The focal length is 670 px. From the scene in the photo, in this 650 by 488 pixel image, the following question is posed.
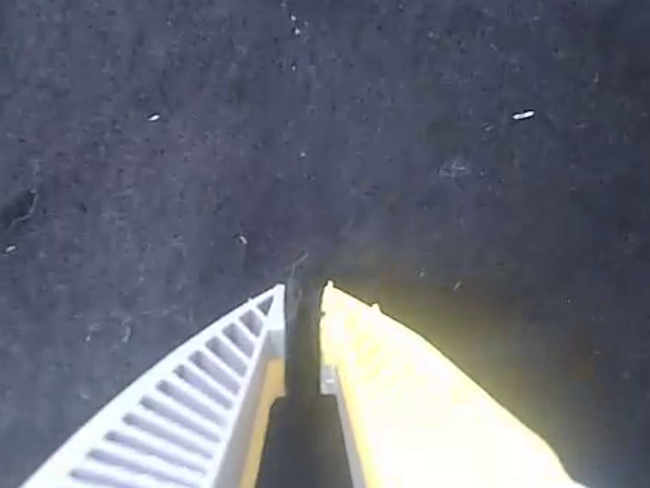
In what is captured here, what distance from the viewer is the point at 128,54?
0.14 meters

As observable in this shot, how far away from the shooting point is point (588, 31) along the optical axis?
0.14m

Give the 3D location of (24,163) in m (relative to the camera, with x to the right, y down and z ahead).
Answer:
(-0.059, -0.016, 0.137)

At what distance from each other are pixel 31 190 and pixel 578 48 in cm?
11.8

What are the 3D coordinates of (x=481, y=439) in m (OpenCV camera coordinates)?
(0.020, 0.025, 0.087)

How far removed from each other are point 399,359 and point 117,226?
65 millimetres

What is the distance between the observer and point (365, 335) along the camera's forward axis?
113 millimetres

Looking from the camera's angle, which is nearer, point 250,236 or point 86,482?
point 86,482

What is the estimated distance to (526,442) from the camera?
87 millimetres

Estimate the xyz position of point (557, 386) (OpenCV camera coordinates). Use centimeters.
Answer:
(4.6, 2.8, 13.4)

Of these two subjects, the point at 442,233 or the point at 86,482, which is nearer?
the point at 86,482

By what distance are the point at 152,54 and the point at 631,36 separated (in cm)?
10.3

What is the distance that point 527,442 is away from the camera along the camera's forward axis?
8.7 cm

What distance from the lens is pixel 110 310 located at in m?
0.14

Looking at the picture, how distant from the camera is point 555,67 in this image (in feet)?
0.47

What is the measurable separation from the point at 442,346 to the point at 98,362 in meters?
0.07

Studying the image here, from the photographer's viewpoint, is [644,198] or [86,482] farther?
[644,198]

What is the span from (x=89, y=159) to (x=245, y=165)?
3.1 centimetres

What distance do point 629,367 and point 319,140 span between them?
79mm

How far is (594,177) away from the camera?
0.14m

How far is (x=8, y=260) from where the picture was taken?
13.7 centimetres
